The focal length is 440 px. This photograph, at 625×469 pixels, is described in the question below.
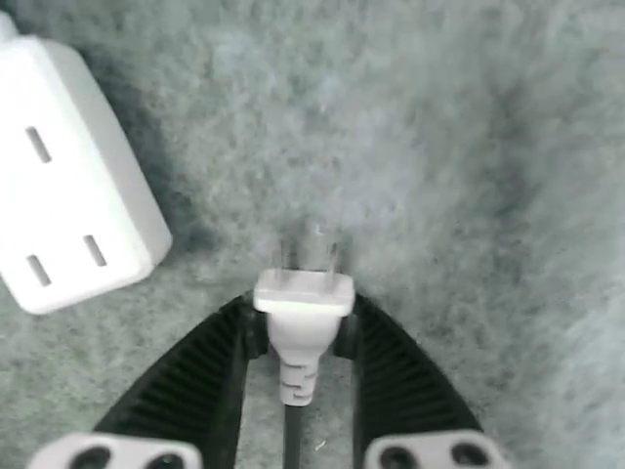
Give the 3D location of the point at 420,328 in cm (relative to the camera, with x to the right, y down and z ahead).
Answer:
(3.4, 3.0, 13.6)

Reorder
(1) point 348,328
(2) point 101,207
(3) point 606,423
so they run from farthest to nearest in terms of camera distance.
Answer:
(3) point 606,423 → (1) point 348,328 → (2) point 101,207

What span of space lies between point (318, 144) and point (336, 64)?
0.76 inches

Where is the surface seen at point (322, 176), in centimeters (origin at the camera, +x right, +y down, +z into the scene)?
(0.4, -1.4, 11.7)

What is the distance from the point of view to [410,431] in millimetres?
81

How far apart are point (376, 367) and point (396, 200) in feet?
0.15

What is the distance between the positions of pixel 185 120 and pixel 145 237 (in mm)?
30

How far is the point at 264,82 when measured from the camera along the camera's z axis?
10.7cm

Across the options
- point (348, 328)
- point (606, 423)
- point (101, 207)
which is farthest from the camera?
point (606, 423)

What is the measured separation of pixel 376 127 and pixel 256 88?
31mm

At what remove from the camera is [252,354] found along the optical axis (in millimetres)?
118

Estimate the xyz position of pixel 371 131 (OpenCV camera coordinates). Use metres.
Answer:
(0.016, -0.025, 0.113)

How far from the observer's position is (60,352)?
125 mm

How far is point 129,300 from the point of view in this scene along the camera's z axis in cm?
12.2

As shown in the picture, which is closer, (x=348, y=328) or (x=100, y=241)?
(x=100, y=241)

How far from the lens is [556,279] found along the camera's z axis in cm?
13.4

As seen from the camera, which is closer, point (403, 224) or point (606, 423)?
point (403, 224)

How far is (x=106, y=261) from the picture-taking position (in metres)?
0.10

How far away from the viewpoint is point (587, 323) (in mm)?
142

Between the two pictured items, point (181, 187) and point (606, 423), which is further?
point (606, 423)

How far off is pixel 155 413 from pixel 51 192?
50mm

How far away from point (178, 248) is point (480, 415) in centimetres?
11.5

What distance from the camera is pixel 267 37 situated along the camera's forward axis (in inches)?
4.09
